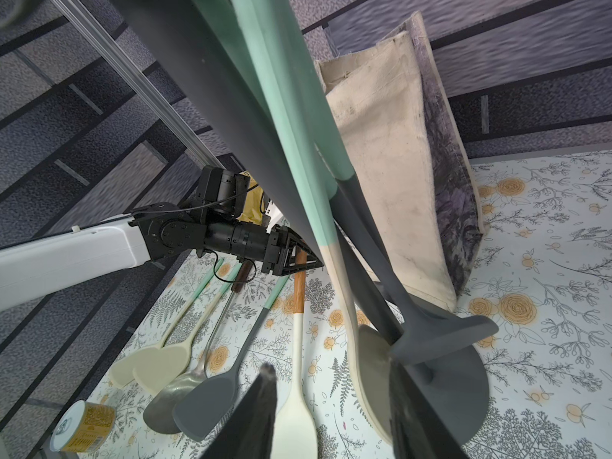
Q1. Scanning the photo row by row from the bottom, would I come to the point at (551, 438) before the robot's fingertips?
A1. yes

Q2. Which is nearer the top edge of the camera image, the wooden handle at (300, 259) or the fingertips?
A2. the wooden handle at (300, 259)

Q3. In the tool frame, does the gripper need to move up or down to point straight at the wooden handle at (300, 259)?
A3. down

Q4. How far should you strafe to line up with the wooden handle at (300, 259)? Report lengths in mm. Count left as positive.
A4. 52

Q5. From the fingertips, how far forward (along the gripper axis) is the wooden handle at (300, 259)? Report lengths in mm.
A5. 321

